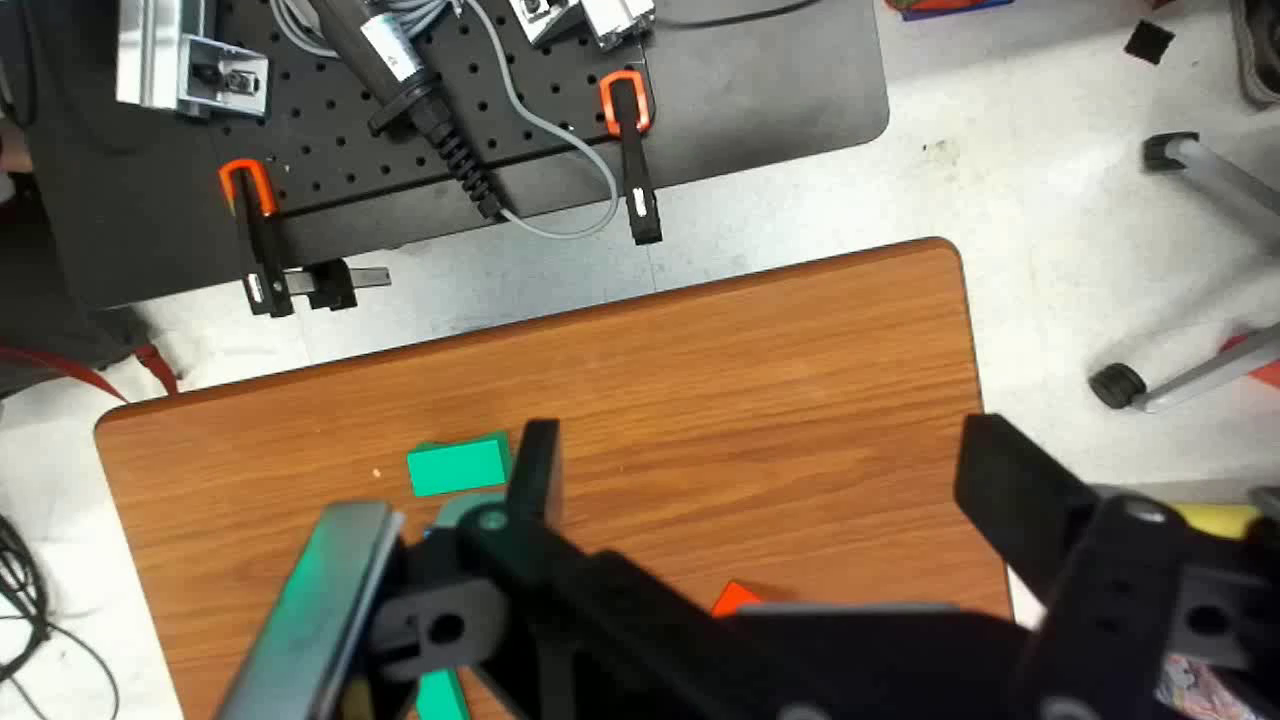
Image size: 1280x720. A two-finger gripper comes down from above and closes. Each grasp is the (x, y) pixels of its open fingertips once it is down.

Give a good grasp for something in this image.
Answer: [[607, 157], [660, 147]]

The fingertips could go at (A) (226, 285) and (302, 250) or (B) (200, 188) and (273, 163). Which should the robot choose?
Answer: A

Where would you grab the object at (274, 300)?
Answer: [[234, 247], [280, 233]]

